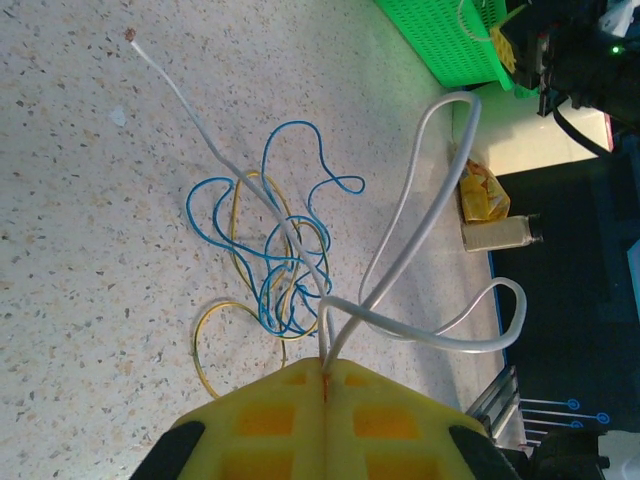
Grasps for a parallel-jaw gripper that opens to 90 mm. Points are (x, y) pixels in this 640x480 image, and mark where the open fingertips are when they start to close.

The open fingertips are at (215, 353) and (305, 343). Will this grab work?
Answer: No

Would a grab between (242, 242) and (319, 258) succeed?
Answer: No

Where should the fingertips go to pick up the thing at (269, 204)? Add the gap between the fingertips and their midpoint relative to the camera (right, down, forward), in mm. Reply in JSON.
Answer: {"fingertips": [[221, 305], [304, 236]], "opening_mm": 87, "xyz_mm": [-32, 17, 245]}

